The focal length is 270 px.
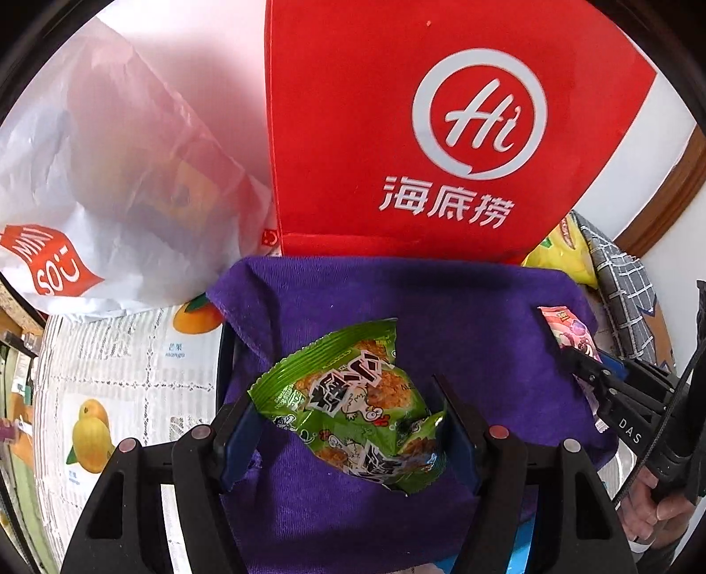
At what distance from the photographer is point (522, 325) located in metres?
0.224

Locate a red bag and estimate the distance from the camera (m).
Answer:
(421, 132), 0.126 m

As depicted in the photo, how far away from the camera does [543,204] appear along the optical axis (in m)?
0.162

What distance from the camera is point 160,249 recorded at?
0.438ft

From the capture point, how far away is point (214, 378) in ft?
0.549

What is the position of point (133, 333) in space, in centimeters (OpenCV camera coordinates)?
(-18.4, 3.5, 17.2)

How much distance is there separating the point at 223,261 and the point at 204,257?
0.018 m

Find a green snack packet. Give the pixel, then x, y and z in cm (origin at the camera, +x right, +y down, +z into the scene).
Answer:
[354,407], at (0.1, 3.8, 8.1)

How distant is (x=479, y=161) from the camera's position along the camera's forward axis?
13.9cm

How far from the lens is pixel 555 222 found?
0.178m

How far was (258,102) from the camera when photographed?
0.180 meters

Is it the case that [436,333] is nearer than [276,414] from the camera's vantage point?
No

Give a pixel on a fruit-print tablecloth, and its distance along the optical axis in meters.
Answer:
[123,376], 0.152 meters

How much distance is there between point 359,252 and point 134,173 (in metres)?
0.160

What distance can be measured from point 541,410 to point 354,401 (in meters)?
0.204

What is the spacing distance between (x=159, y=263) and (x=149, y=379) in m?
0.092

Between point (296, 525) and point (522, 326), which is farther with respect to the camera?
point (522, 326)

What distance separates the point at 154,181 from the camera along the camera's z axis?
0.361 feet

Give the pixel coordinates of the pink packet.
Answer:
[571, 336]

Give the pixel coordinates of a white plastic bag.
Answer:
[110, 177]

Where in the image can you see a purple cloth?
(443, 301)

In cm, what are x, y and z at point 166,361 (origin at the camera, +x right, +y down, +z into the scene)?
(-14.1, 5.4, 16.6)
